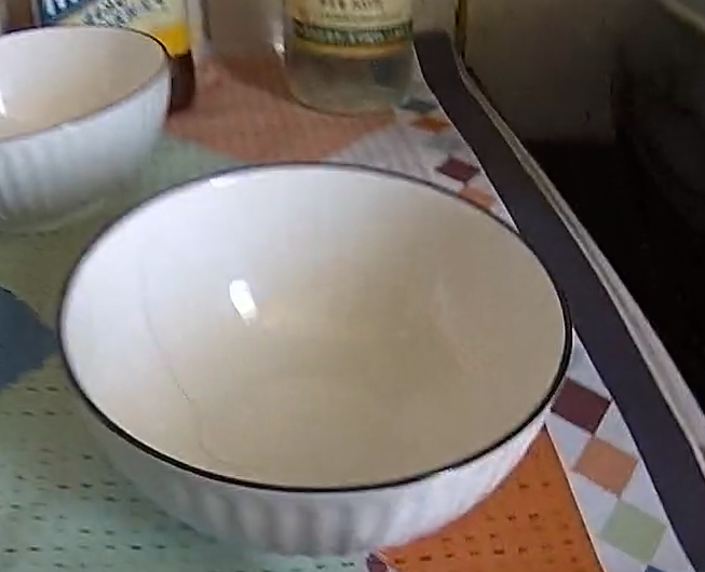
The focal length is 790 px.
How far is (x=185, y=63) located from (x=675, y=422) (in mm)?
277

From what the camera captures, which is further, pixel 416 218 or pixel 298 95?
pixel 298 95

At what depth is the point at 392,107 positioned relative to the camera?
0.405 meters

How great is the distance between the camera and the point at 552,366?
171 millimetres

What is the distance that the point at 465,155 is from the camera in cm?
36.9

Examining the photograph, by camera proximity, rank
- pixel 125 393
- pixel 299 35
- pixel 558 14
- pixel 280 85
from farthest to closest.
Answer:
pixel 558 14 > pixel 280 85 > pixel 299 35 > pixel 125 393

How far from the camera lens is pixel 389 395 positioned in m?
0.207

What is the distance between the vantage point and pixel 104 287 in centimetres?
19.4

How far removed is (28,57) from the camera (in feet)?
1.097

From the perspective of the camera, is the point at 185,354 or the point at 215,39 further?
the point at 215,39

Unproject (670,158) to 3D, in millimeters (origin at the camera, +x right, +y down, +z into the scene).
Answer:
(132, -56, 312)

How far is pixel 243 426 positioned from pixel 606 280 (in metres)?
0.164

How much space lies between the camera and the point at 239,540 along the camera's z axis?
15.9 cm

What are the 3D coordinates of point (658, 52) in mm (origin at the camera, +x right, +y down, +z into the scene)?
(127, -98, 305)

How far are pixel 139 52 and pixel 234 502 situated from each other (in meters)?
0.235

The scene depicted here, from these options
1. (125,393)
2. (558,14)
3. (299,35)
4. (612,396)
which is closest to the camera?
(125,393)

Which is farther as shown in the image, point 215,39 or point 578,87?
point 578,87

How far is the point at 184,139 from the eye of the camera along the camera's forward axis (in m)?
0.370

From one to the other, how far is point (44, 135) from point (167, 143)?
11.8 centimetres

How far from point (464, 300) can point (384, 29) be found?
20.8 centimetres

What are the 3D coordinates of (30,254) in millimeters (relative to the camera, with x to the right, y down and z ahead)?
(-123, -15, 295)

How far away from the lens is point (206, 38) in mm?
440

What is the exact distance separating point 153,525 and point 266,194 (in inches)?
3.81
